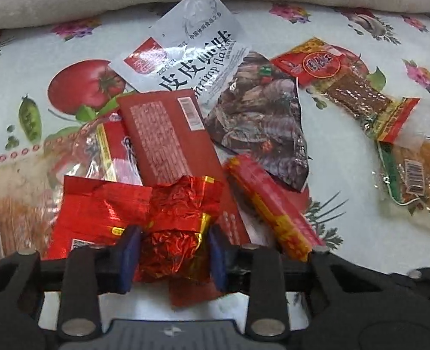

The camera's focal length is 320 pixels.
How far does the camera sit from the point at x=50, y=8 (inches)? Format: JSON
{"estimate_in": 10.5}
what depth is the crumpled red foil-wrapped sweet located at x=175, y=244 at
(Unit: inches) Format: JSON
{"estimate_in": 5.4}
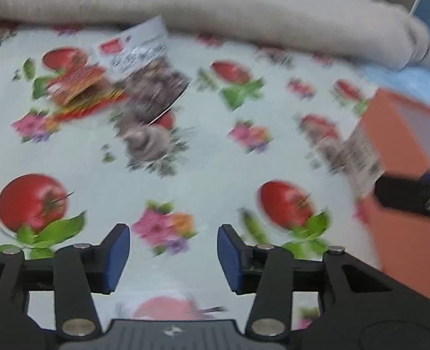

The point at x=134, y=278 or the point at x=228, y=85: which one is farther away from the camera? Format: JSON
{"estimate": "point at x=228, y=85"}
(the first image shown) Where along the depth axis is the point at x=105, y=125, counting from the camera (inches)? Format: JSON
{"estimate_in": 8.3}
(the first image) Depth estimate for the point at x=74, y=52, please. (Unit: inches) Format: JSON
{"estimate_in": 10.8}
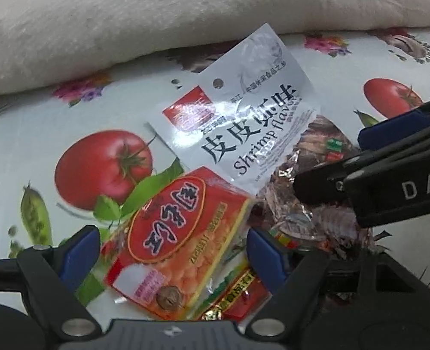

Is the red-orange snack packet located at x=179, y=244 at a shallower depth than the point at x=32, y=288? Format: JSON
{"estimate": false}
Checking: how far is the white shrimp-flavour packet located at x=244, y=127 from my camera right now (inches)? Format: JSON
{"estimate_in": 8.6}
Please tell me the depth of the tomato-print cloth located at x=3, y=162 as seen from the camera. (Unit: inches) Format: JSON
{"estimate_in": 8.1}
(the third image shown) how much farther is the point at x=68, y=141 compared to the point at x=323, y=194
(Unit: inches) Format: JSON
{"estimate_in": 2.6}
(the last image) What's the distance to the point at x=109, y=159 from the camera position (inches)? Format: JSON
{"estimate_in": 8.2}
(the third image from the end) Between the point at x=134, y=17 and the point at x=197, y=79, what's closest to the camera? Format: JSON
{"estimate": "point at x=197, y=79"}
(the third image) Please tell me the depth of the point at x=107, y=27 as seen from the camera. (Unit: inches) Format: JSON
{"estimate_in": 9.2}
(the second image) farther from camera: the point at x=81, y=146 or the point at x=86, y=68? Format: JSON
{"estimate": "point at x=86, y=68"}
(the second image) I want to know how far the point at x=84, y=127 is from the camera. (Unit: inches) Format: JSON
{"estimate_in": 13.2}
